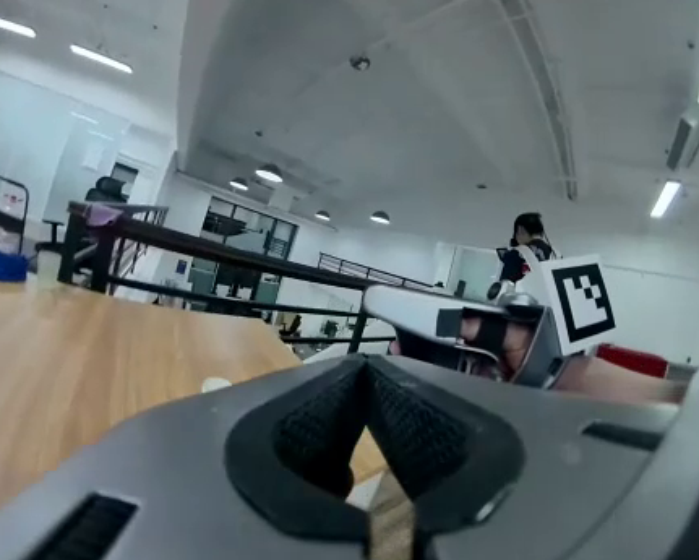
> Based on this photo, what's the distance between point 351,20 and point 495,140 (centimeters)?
270.3 cm
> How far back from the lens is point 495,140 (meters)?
2.989 m
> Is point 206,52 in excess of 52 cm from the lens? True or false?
True
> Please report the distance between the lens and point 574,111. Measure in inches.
68.6 in
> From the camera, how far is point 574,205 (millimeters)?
3687 mm
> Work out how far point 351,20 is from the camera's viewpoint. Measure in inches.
65.7 in
